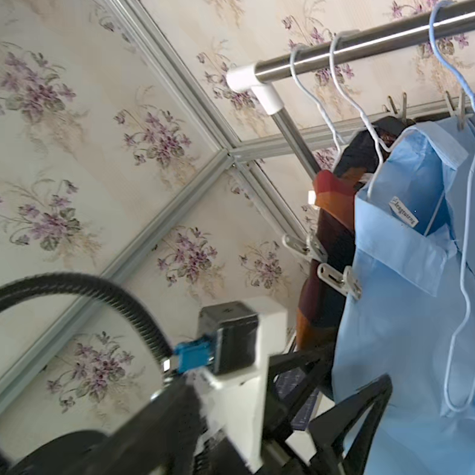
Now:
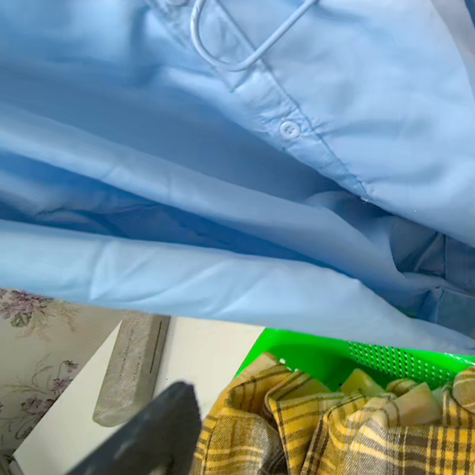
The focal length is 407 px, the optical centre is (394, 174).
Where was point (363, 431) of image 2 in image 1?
out of view
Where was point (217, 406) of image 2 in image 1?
out of view
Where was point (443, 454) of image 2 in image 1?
out of view
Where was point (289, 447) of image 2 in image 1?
out of view
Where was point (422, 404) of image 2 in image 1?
out of view
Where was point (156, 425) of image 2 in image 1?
on the gripper
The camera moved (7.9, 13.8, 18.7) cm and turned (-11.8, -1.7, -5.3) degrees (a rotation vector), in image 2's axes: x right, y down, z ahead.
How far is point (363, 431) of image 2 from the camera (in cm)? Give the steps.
Same point in image 1: out of view, so can't triangulate
Estimated depth ≈ 28.9 cm
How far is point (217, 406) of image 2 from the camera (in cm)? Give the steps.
Same point in image 1: out of view, so can't triangulate
Estimated depth ≈ 34.8 cm
